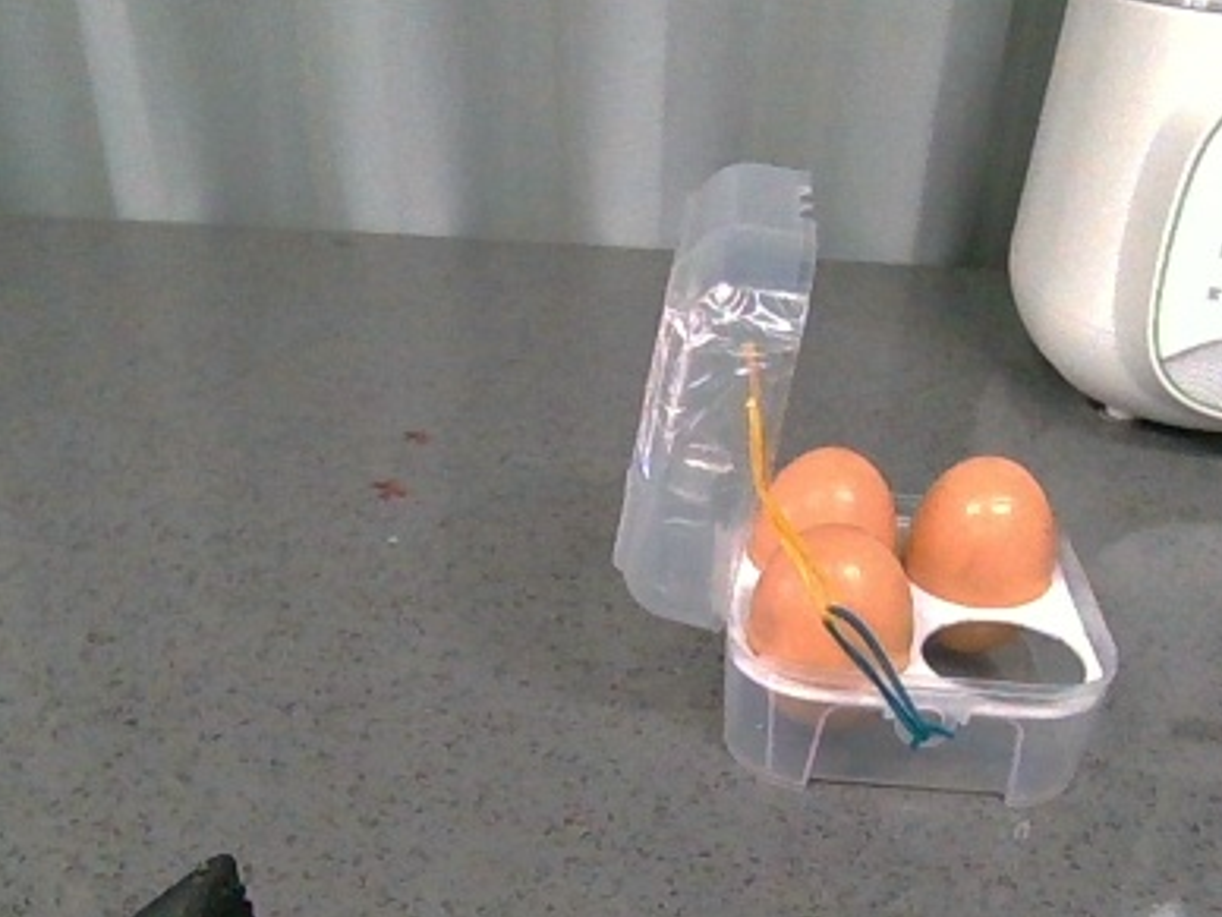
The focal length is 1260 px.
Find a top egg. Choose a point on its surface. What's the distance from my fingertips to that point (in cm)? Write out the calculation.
Where the fingertips would meet: at (760, 905), depth ≈ 10.2 cm
Top egg: at (984, 534), depth ≈ 33.8 cm
Ahead = object depth − fingertip depth = 33.8 − 10.2 = 23.6 cm
Right of the fingertips ≈ 8.1 cm
Down from the fingertips ≈ -5.0 cm
Distance = √(ahead² + right² + down²) = √(23.6² + 8.1² + (-5.0)²) = 25.4 cm
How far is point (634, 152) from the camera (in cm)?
71.9
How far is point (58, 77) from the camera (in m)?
0.696
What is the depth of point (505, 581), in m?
0.407
